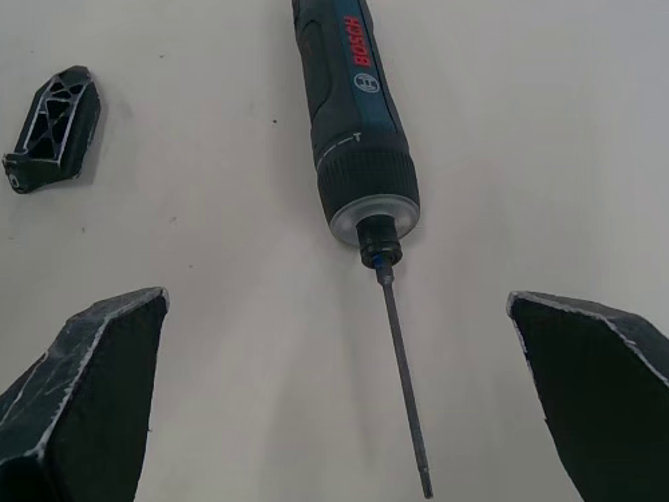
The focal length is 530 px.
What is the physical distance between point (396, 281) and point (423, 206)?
0.110ft

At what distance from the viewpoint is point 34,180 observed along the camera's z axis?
0.20 metres

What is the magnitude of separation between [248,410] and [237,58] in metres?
0.16

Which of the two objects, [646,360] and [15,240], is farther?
[15,240]

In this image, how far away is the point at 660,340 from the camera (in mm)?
72

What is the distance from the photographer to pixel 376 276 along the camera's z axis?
18.2cm

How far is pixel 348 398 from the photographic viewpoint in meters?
0.17

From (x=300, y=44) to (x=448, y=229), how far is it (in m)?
0.11

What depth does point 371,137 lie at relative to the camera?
18.9 centimetres

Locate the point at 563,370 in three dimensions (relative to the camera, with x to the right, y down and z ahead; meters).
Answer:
(0.037, 0.019, 0.086)

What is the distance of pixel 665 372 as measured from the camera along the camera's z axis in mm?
67

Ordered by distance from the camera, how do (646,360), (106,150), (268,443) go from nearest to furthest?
(646,360)
(268,443)
(106,150)

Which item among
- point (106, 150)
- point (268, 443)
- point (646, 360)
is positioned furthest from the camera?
point (106, 150)

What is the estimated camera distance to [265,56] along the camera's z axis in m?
0.25

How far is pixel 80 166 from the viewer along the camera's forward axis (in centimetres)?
20.8

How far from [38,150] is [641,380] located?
0.21 metres

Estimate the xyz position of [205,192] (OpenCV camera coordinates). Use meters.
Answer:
(-0.052, -0.024, 0.209)

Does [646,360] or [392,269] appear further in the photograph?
[392,269]

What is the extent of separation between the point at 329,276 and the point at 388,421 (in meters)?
0.06

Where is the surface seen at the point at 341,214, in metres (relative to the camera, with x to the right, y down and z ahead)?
(0.002, -0.013, 0.185)

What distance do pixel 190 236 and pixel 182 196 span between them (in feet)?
0.06

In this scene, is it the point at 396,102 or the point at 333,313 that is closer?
the point at 333,313

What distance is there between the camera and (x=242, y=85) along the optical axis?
0.24 metres
